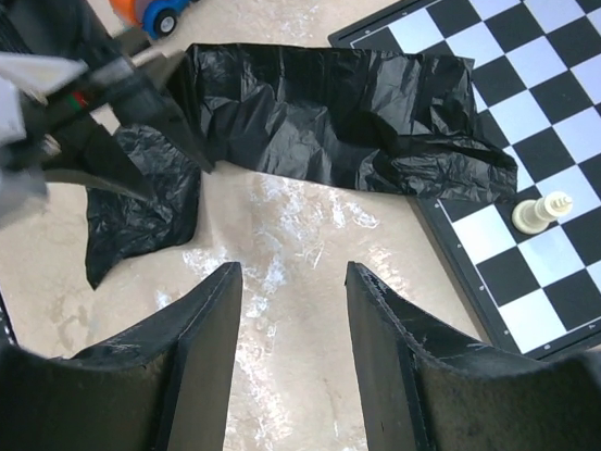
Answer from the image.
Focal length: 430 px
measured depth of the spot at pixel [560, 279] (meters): 0.317
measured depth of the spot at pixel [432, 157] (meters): 0.337
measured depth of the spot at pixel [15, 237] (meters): 0.403
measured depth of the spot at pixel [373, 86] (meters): 0.346
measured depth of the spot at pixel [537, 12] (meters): 0.354
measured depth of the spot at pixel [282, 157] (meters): 0.381
